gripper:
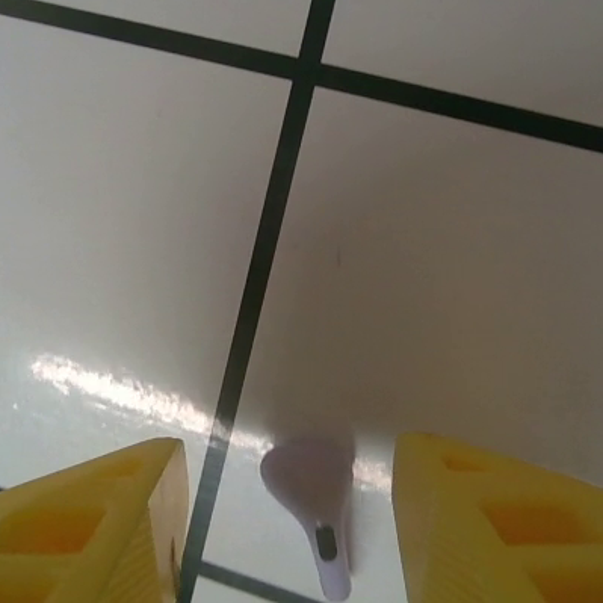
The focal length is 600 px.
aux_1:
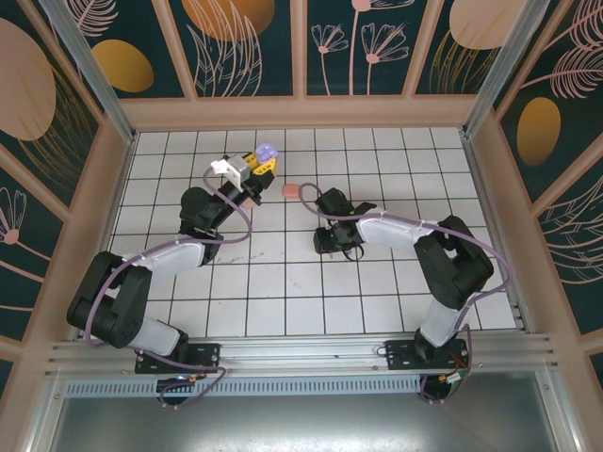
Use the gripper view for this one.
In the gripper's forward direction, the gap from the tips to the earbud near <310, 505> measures 0.012 m.
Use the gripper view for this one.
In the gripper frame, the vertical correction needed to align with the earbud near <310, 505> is 0.022 m down.
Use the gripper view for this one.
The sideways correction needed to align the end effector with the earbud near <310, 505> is 0.004 m to the right.
